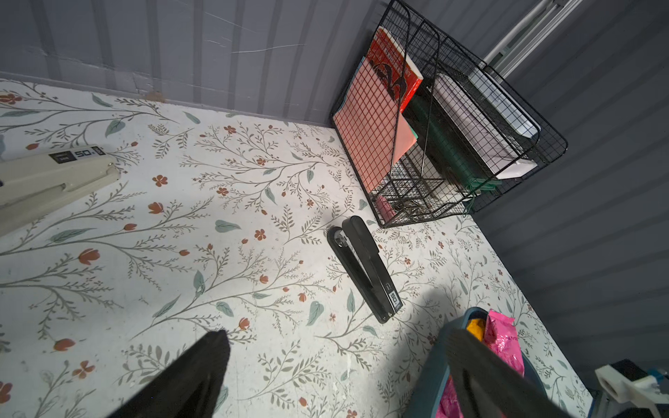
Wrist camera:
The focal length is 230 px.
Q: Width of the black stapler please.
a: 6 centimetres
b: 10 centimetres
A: a
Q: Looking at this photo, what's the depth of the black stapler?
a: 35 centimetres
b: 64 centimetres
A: a
